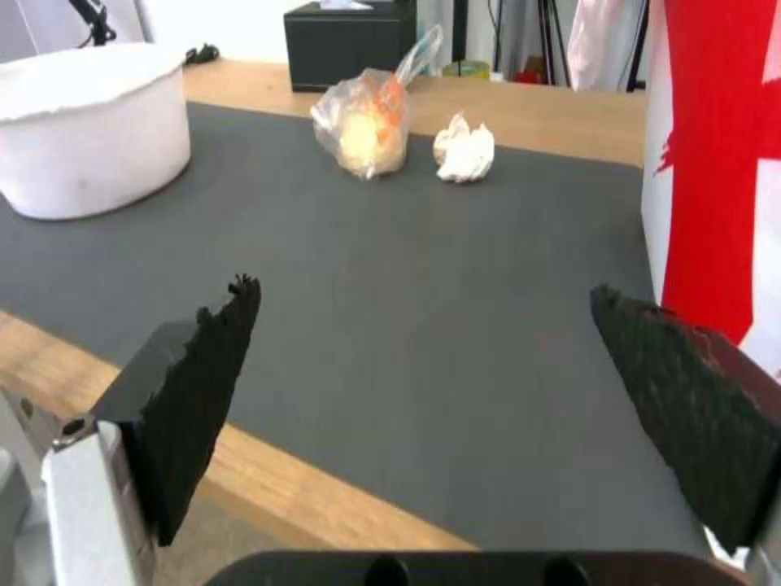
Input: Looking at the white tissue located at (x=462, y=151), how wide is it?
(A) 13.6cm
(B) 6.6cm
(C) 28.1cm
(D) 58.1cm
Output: B
